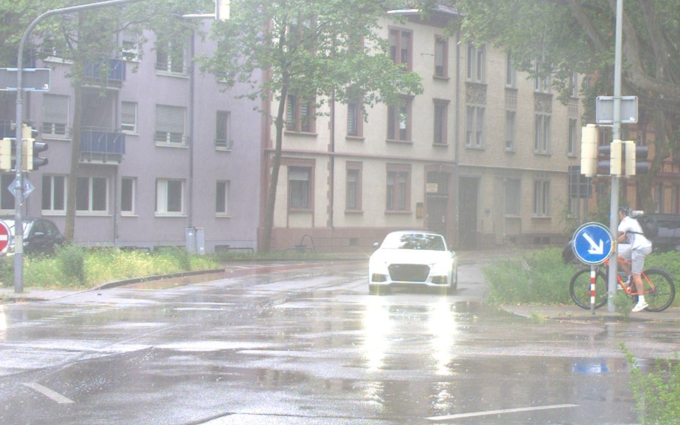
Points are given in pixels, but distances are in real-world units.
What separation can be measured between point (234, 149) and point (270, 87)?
142 inches

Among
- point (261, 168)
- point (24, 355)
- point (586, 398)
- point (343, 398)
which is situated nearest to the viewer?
point (343, 398)

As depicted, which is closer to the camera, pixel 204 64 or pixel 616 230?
pixel 616 230

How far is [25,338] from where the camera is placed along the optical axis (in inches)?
1185

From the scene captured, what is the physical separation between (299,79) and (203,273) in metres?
23.4

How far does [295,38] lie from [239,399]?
201 ft

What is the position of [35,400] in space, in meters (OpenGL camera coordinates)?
(-5.22, -3.20, -29.97)

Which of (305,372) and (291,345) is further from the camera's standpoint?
(291,345)

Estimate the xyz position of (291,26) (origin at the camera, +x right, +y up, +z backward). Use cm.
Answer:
(-177, 675, -6369)

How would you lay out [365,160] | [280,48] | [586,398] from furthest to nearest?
1. [365,160]
2. [280,48]
3. [586,398]

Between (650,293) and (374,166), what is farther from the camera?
(374,166)

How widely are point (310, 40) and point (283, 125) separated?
8697 mm

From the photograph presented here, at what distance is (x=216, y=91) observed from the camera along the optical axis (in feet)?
229

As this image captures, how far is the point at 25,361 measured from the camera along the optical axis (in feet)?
98.9

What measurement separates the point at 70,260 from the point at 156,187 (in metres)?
36.5

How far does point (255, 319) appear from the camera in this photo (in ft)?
236

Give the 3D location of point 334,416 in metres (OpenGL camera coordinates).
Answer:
(-0.04, -1.45, -12.51)

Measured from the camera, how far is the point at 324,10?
63.1 metres

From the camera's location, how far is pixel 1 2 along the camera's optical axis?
56.2 meters

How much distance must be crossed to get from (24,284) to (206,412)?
2320 cm

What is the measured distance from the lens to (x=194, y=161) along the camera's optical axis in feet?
225

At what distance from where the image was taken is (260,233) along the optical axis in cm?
7216

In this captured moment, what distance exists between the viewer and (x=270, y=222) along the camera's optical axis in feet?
239
